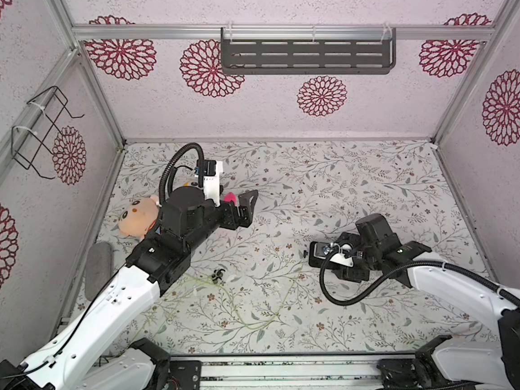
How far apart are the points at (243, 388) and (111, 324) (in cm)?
42.7
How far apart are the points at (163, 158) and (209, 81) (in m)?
0.318
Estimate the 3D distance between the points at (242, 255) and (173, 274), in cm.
42.4
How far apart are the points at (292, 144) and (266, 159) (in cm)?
11.9
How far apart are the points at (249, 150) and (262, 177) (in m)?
0.135
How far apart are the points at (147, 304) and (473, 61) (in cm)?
110.6
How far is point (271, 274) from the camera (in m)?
0.920
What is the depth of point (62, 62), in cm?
91.6
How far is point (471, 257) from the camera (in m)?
0.947
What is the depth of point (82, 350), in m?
0.427
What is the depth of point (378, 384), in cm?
75.0
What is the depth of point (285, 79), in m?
1.092
